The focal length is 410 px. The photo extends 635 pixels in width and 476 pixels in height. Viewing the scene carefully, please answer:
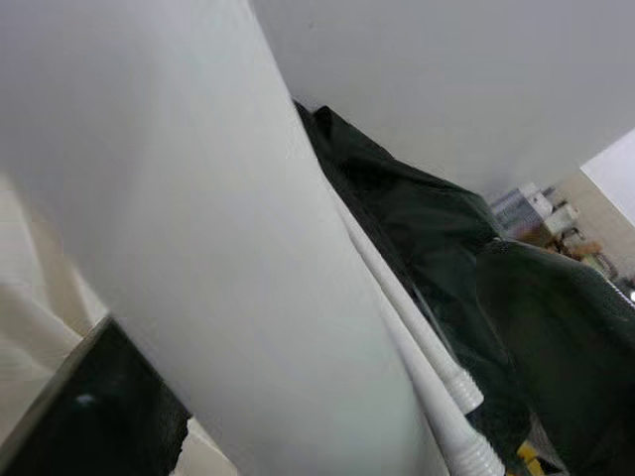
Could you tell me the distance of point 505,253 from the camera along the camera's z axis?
0.088 m

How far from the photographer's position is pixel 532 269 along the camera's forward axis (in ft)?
0.254

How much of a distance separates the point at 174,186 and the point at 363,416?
4.5cm

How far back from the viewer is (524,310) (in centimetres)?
7.9

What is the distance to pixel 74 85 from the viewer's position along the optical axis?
0.046 meters

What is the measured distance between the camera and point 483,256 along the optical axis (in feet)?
0.312

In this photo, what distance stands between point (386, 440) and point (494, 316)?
41 mm

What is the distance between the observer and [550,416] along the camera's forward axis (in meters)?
0.073

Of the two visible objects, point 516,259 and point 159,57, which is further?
point 516,259

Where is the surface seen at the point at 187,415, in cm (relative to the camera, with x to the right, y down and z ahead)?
(-2.6, 3.4, 7.4)

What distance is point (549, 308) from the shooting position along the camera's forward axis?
7.2 centimetres

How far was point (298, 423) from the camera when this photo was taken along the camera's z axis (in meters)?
0.062

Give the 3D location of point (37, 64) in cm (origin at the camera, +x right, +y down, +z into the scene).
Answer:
(-3.3, -2.0, 4.5)

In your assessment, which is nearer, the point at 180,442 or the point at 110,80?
the point at 110,80

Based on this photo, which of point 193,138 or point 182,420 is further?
point 182,420

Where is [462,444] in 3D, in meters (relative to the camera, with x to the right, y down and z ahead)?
(0.023, 0.035, 0.066)

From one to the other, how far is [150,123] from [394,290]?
53 mm

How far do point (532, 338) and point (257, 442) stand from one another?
2.13 inches

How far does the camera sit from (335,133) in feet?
2.333

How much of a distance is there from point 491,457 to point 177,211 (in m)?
0.064

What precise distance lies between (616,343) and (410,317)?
32 mm
